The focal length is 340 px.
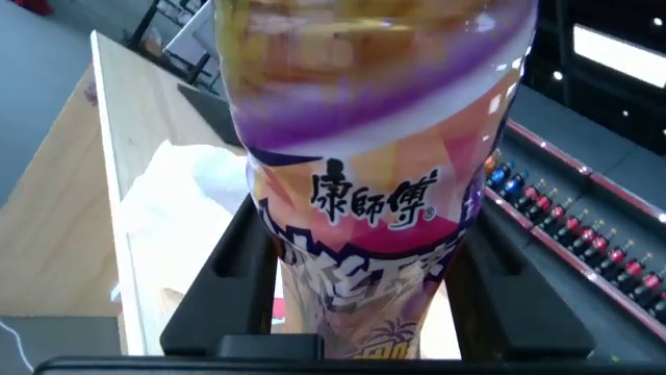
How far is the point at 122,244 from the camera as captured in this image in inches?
11.20

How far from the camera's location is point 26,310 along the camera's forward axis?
1.168 m

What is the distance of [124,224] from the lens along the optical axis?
0.293m

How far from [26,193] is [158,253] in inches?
38.23

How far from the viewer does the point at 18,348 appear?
43.68 inches

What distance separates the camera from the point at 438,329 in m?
0.603

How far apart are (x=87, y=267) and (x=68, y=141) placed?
49.2 cm

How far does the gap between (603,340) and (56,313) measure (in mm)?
2441

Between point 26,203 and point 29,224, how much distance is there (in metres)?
0.077

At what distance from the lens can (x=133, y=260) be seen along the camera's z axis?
277mm

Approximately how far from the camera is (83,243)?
1104mm

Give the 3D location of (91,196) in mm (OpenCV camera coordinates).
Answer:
(-730, 31, 1025)

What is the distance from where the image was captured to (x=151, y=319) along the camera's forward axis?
0.290m

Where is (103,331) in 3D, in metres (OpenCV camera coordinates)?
(-0.882, 0.565, 1.303)

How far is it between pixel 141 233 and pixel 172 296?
0.207 feet

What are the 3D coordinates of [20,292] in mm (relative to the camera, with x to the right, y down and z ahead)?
(-1027, 351, 1113)

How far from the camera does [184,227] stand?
30.0 cm

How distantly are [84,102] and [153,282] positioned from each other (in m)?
0.845
